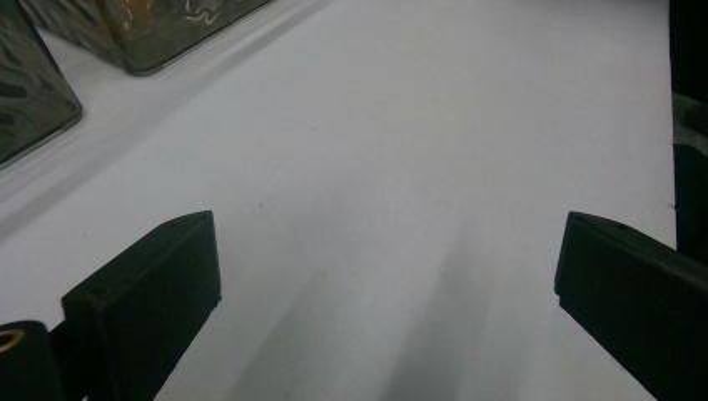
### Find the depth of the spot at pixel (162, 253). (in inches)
2.7

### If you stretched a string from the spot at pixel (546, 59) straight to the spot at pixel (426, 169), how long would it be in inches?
5.8

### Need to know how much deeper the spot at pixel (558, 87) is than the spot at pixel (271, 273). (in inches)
3.7

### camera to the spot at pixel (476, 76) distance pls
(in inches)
8.9

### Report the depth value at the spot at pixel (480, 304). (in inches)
5.4

